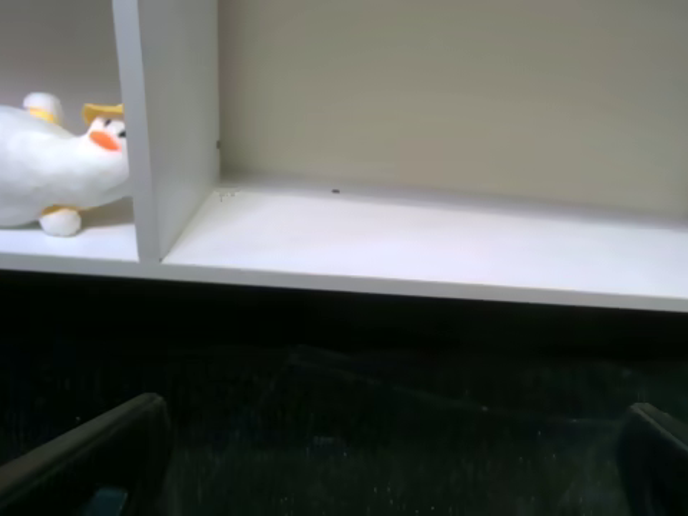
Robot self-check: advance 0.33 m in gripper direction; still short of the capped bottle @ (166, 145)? I'd need a view that shows the capped bottle, and this one doesn't.
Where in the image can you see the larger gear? I'd need a view that shows the larger gear, and this one doesn't.
